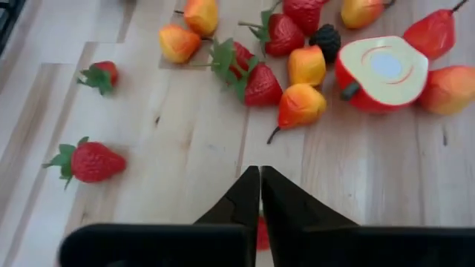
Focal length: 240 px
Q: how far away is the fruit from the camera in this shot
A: 16.1 centimetres
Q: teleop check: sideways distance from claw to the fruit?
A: 3.0 centimetres right
